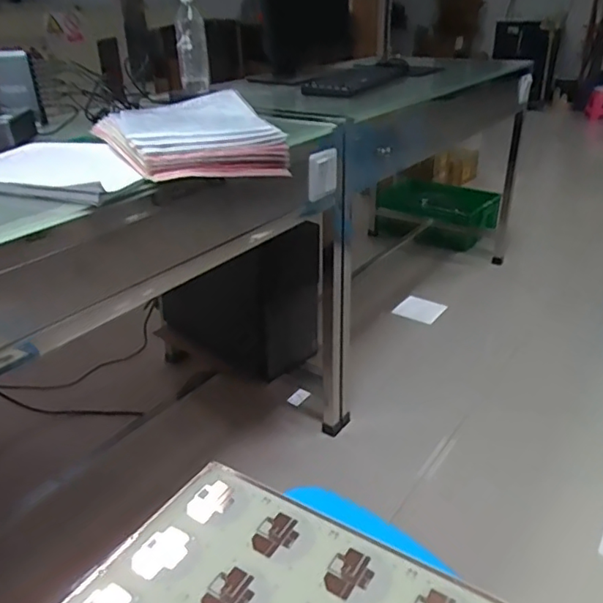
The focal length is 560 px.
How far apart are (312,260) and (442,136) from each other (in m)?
0.490

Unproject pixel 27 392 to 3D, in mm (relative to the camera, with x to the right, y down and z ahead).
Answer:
(-702, 233, 1443)

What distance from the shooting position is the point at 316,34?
160.5cm

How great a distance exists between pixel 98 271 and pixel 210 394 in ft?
2.131

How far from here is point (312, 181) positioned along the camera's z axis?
3.284 ft

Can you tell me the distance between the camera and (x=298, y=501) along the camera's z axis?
64.1cm

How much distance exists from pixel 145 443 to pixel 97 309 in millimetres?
655

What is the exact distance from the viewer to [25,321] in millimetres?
721

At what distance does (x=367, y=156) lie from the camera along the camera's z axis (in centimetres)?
115.6

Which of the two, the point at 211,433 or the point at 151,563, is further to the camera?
the point at 211,433

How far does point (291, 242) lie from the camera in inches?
47.67

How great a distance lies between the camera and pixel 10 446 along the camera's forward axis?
4.238 ft

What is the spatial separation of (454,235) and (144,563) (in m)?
1.856

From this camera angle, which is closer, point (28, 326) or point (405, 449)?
point (28, 326)

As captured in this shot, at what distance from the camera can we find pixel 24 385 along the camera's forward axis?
1.421 meters

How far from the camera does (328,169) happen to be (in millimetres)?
1017

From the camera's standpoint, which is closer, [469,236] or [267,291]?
[267,291]

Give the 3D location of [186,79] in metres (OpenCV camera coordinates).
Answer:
(-0.279, -0.540, 1.372)

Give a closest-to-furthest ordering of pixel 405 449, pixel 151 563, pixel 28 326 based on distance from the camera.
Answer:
pixel 151 563
pixel 28 326
pixel 405 449

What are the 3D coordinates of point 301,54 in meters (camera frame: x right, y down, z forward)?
(0.001, -0.702, 1.601)

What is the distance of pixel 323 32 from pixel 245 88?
1.295 feet

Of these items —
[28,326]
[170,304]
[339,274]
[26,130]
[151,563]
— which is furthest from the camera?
[170,304]

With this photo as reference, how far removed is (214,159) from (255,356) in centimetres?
64.0
